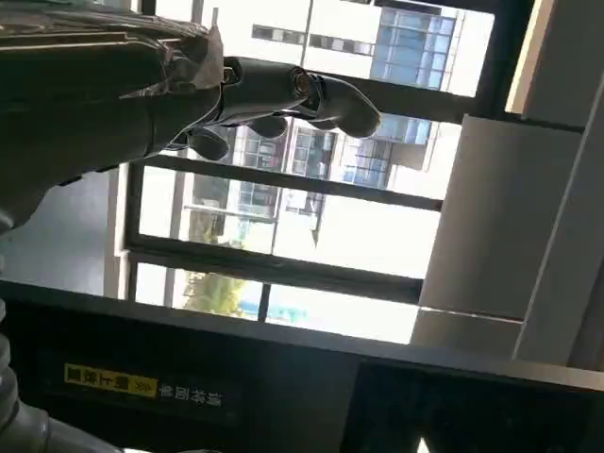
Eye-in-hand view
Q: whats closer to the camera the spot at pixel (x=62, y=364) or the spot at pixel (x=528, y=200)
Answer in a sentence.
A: From the camera's viewpoint, the closer of the spot at pixel (x=62, y=364) and the spot at pixel (x=528, y=200) is the spot at pixel (x=62, y=364).
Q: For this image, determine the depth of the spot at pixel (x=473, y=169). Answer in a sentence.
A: The camera sees the spot at pixel (x=473, y=169) at a depth of 1.82 meters.
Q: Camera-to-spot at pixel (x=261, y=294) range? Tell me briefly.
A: The spot at pixel (x=261, y=294) sits 2.14 meters from the camera.
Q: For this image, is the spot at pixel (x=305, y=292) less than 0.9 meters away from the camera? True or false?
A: False.
